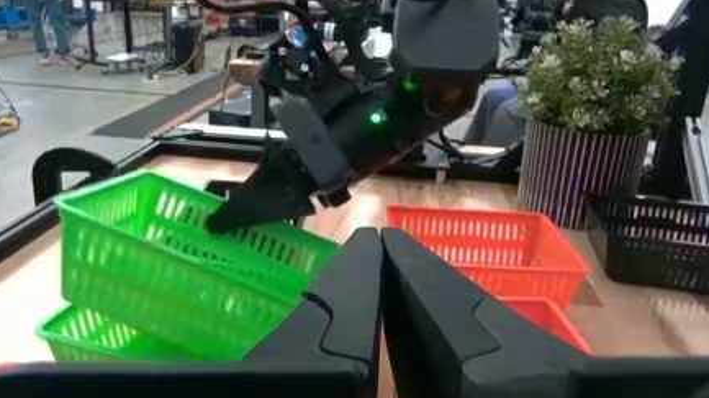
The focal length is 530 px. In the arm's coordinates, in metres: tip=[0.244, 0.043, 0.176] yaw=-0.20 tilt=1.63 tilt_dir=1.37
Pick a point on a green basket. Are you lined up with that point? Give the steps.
Green basket: pixel (164, 253)
Going straight down, the gripper lands: below the picture
Error right in the picture ≈ -0.096 m
Error up in the picture ≈ 0.148 m
Picture right, in the arm's axes = (cos(yaw), sin(yaw)) = (cos(-0.20), sin(-0.20)) = (0.980, -0.199)
Picture up, in the arm's axes = (-sin(yaw), cos(yaw)) = (0.199, 0.980)
Move = error right * picture right + error up * picture up = -0.096 * (0.980, -0.199) + 0.148 * (0.199, 0.980) = (-0.065, 0.164) m
New position = tip + move = (0.244, 0.043) + (-0.065, 0.164) = (0.179, 0.207) m
Distance to move = sqrt((-0.065)^2 + 0.164^2) = 0.176 m
Lined up (within 0.02 m)? 0.176 >= 0.02, so no
